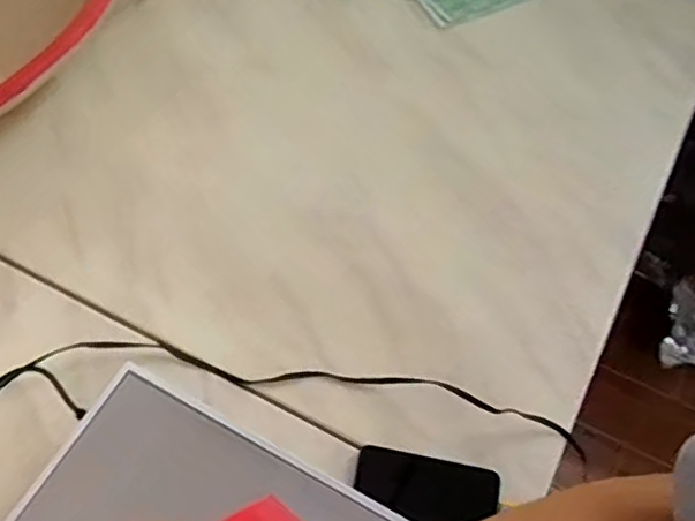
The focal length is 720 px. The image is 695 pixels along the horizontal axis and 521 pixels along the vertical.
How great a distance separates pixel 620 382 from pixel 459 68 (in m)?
0.895

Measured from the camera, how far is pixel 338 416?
0.757 metres

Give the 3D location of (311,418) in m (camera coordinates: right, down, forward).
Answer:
(-0.038, 0.168, 0.759)

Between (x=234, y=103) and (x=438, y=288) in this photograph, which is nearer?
(x=438, y=288)

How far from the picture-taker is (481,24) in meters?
1.046

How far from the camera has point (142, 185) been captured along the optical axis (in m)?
0.876

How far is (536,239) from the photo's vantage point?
0.841 meters

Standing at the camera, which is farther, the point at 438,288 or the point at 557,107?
the point at 557,107

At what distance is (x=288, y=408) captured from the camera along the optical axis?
0.763 meters

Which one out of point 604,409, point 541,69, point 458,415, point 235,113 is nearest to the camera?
point 458,415

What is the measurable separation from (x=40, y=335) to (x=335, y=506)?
41.4cm

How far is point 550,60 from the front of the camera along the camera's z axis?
105.5 cm

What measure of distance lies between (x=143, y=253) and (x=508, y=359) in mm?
436

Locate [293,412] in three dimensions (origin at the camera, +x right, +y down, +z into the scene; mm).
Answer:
(-58, 162, 762)

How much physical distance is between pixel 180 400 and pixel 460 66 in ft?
2.308

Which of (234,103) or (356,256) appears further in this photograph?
(234,103)

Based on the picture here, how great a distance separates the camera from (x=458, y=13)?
3.580 feet

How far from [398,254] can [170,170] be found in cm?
30.3

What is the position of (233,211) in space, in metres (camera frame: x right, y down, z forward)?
(-0.141, -0.060, 0.880)

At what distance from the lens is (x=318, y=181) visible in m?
0.909

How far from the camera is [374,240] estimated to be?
0.868m

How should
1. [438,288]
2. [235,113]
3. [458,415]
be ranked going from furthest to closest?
[235,113]
[438,288]
[458,415]

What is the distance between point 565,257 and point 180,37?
0.600 m
